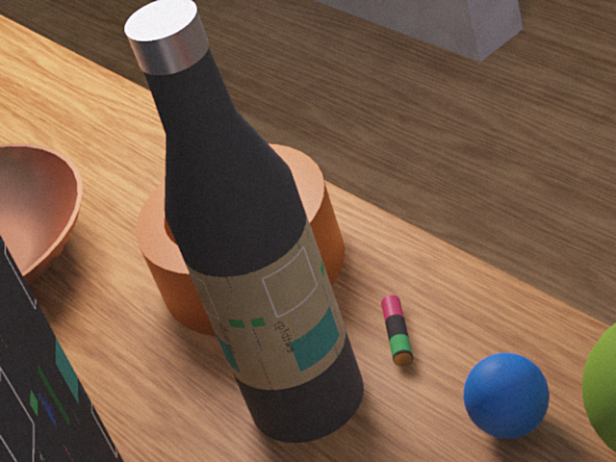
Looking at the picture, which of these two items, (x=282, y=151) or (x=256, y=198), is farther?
(x=282, y=151)

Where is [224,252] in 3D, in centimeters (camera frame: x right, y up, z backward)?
(-3.6, -0.9, -57.3)

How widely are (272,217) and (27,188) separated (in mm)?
334

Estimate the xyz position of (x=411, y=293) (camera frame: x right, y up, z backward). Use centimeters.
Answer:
(5.6, -3.4, -71.3)

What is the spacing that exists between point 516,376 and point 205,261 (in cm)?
15.0

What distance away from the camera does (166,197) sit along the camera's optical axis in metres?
0.58

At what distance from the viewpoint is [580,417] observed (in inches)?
24.44

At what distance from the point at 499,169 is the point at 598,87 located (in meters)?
0.23

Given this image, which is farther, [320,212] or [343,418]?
[320,212]

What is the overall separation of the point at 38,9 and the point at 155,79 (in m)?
2.35

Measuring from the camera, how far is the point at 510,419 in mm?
598

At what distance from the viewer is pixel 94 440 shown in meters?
0.62

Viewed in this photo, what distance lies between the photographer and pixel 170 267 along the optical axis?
2.316ft

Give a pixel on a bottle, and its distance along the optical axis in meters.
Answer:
(245, 238), 0.569 meters

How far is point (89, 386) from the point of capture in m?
0.72

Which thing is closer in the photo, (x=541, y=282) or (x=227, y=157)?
(x=227, y=157)

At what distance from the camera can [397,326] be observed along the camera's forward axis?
0.68 m

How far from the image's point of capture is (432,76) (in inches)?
87.90
